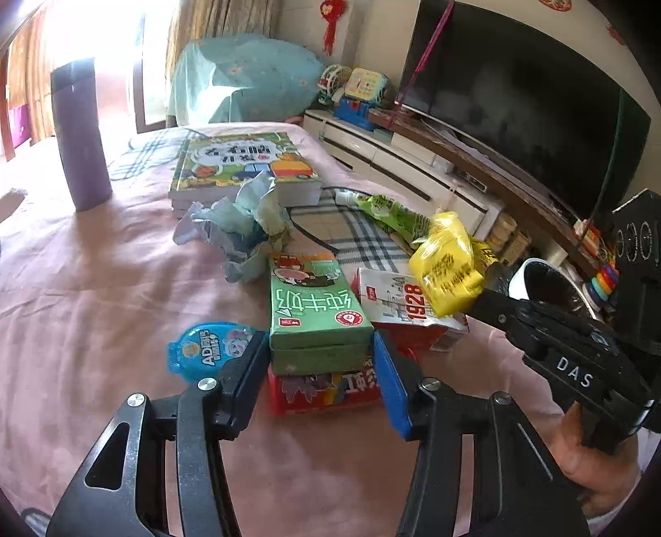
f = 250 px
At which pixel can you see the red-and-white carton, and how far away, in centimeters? column 396, row 302, 16.6 centimeters
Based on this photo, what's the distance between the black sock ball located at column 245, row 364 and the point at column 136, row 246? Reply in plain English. I don't see any black sock ball in this image.
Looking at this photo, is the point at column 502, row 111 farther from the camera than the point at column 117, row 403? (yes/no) Yes.
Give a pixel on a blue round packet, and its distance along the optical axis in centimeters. column 207, row 349, 13.3 centimeters
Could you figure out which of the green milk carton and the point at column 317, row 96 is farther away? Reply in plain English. the point at column 317, row 96
